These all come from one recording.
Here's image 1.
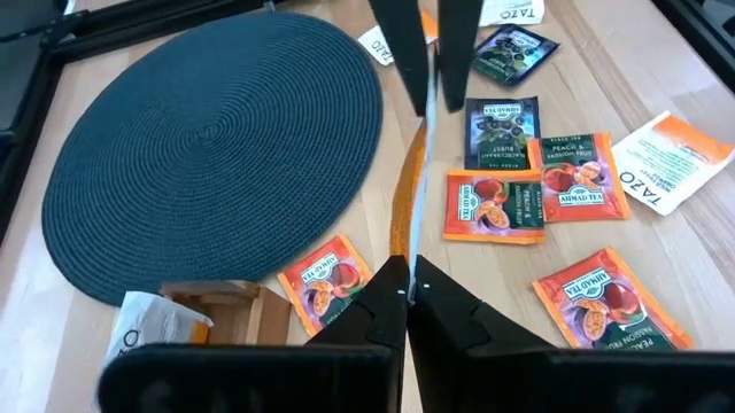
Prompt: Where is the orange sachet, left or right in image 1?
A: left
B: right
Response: B

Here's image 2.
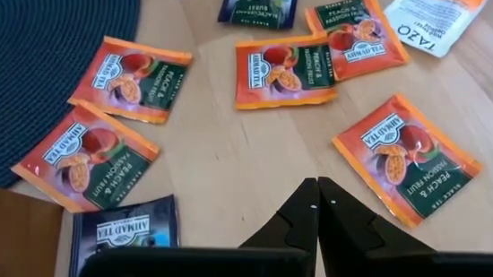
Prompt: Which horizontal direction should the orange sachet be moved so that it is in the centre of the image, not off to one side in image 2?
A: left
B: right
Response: A

